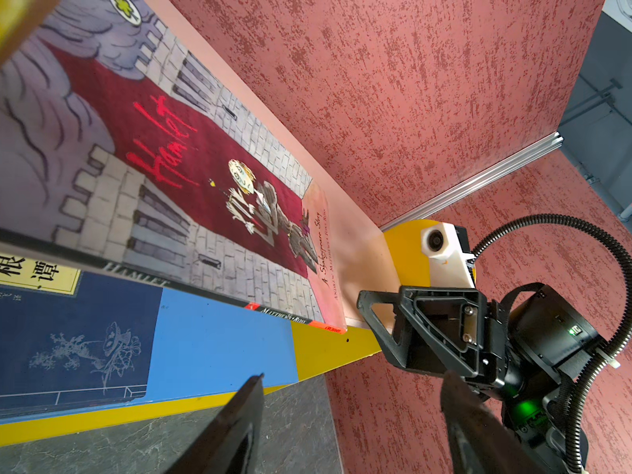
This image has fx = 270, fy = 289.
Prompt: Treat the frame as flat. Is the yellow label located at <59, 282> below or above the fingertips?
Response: In the frame, the yellow label located at <59, 282> is above the fingertips.

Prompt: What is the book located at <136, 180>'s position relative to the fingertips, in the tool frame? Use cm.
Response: Looks like 8.3 cm to the left, 5.9 cm up and 4.1 cm forward.

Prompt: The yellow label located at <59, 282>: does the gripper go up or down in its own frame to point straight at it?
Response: For pointing at the yellow label located at <59, 282>, the required vertical shift in the gripper's frame is down.

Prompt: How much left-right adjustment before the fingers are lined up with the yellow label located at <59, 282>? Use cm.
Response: Around 27.0 cm to the left.

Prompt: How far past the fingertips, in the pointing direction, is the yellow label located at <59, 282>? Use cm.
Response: 14.5 cm in the pointing direction.

